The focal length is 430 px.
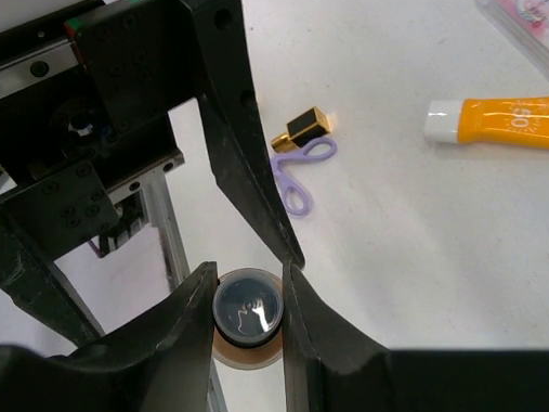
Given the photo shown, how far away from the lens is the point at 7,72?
140mm

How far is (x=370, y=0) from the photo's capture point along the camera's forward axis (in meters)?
0.47

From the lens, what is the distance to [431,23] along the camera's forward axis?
41.0 cm

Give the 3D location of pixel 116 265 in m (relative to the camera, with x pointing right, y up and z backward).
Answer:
(-0.220, -0.082, -0.583)

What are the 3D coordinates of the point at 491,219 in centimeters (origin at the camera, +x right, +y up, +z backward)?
(16.1, -1.0, -31.5)

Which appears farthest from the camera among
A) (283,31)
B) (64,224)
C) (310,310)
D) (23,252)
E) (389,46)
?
(283,31)

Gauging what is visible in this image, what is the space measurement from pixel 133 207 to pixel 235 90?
1.539 ft

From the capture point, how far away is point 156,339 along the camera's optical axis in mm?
80

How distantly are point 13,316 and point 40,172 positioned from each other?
68.9cm

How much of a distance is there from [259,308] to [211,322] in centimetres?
1.9

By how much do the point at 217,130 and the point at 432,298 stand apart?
22.4cm

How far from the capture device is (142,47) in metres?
0.16

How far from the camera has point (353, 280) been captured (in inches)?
14.33

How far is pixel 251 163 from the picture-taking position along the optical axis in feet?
0.59

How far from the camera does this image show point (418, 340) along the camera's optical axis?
1.033ft

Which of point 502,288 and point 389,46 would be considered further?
point 389,46

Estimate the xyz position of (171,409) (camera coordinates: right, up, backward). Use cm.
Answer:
(-1.8, -3.6, -7.4)

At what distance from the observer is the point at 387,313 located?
13.23 inches

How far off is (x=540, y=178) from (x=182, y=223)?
381 millimetres

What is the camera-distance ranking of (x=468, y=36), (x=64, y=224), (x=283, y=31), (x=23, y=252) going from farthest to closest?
(x=283, y=31) > (x=468, y=36) > (x=64, y=224) > (x=23, y=252)

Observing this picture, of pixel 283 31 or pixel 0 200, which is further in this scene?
pixel 283 31

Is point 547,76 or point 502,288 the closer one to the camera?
point 502,288

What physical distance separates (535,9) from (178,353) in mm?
387
